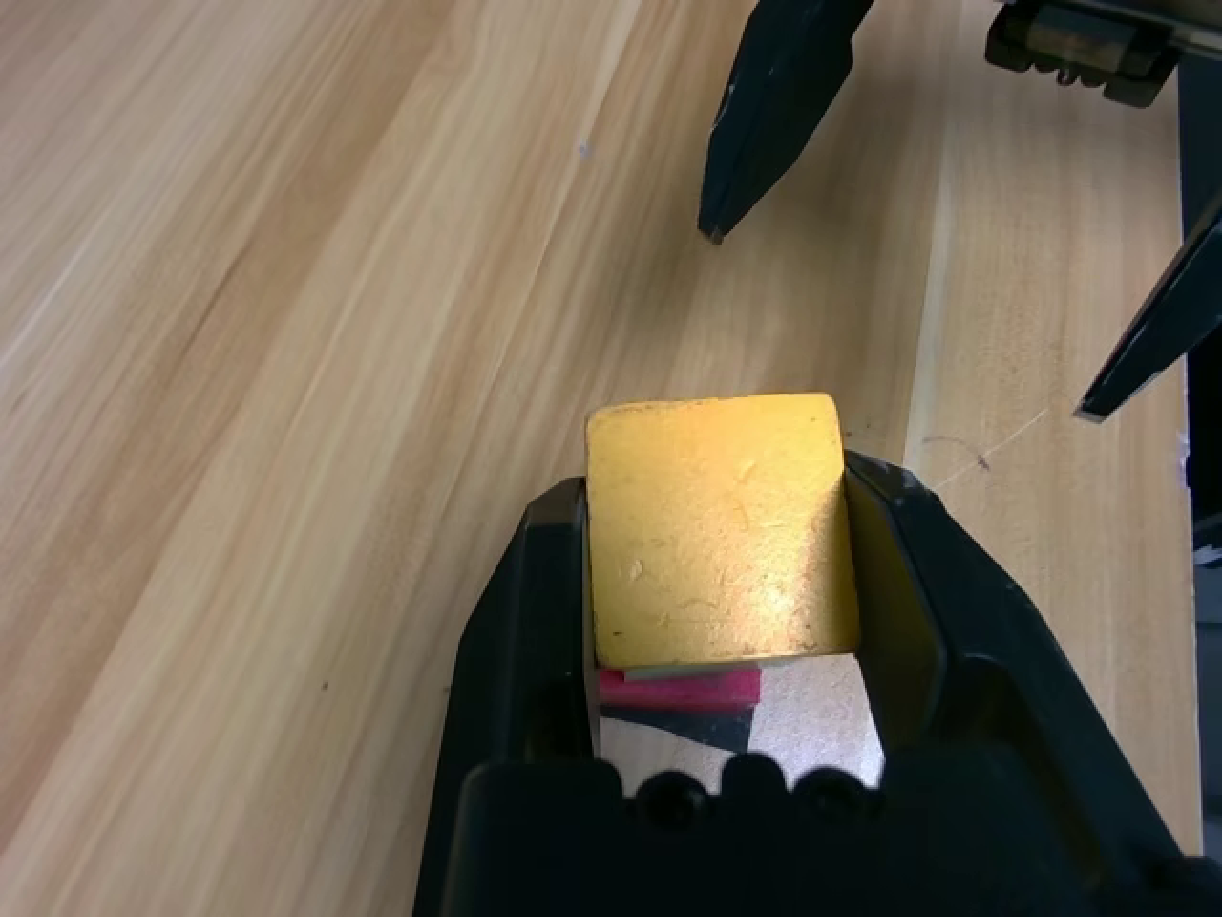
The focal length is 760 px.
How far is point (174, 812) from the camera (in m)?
0.20
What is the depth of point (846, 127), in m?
0.30
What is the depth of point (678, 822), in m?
0.06
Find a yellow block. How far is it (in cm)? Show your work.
Pixel: (718, 516)
Endpoints: (713, 400), (728, 662)
Apparent span = sqrt((728 - 713)^2 + (662 - 400)^2) = 262 px
Actual span ≈ 4.1 cm
Depth = focal length * actual span / apparent span = 760 * 4.1 / 262 = 11.9 cm
